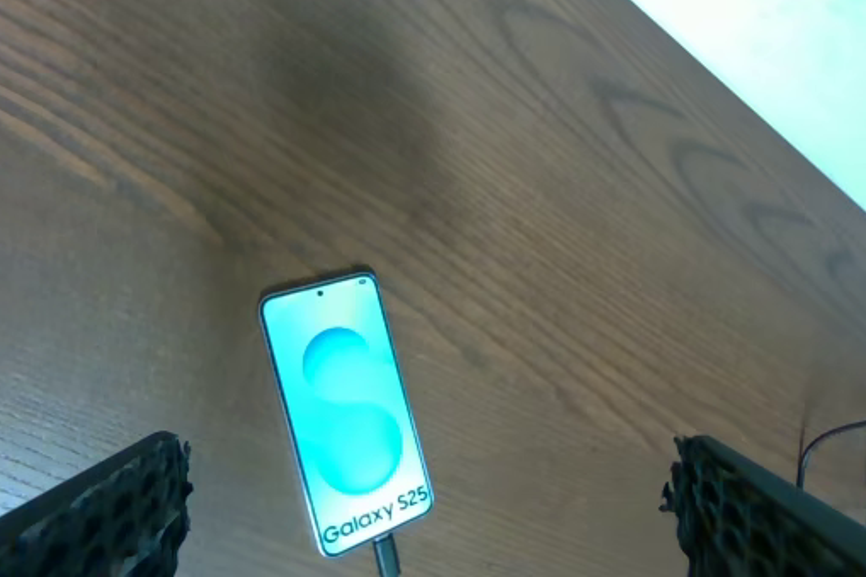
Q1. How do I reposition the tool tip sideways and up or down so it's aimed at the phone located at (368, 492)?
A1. left: 3.3 cm, then down: 17.5 cm

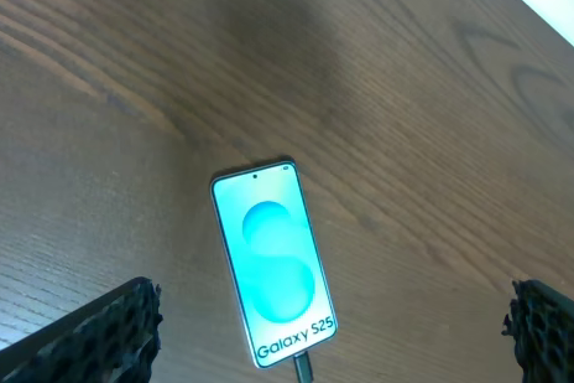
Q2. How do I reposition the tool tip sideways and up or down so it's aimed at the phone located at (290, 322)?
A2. left: 3.3 cm, then down: 17.5 cm

